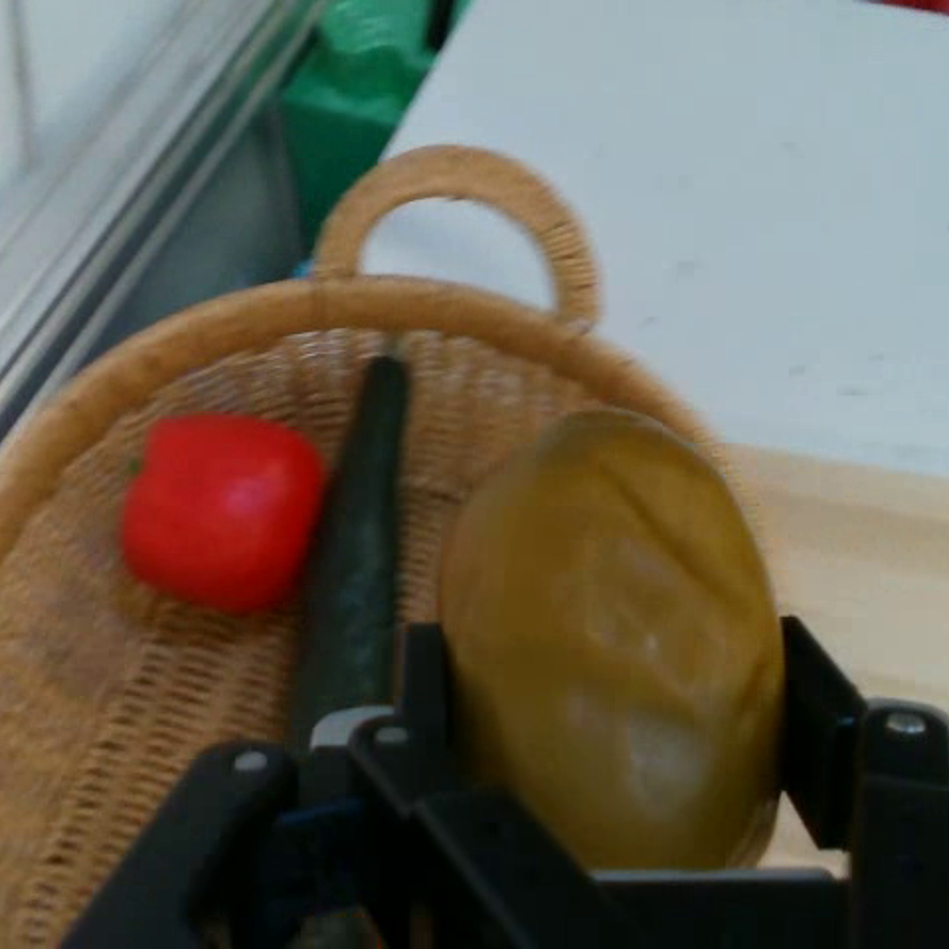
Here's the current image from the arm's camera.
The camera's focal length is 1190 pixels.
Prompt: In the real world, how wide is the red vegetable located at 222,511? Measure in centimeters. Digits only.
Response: 6.4

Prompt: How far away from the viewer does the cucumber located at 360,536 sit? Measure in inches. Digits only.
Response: 15.9

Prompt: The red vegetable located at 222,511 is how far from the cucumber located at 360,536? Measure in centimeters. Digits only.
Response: 4.7

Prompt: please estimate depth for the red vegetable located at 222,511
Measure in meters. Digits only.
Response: 0.397

